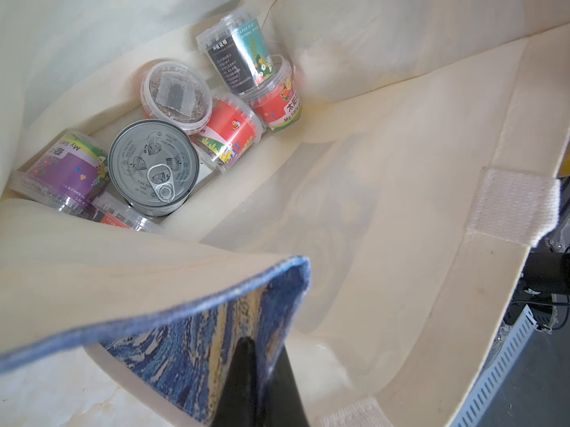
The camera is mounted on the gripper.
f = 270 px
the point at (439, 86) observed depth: 0.217 m
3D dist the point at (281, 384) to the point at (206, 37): 0.274 m
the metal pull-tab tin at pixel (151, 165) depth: 0.214 m
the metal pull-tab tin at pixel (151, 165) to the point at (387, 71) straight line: 0.234 m
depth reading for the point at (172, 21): 0.220 m
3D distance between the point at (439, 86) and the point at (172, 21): 0.225 m
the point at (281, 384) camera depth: 0.072 m
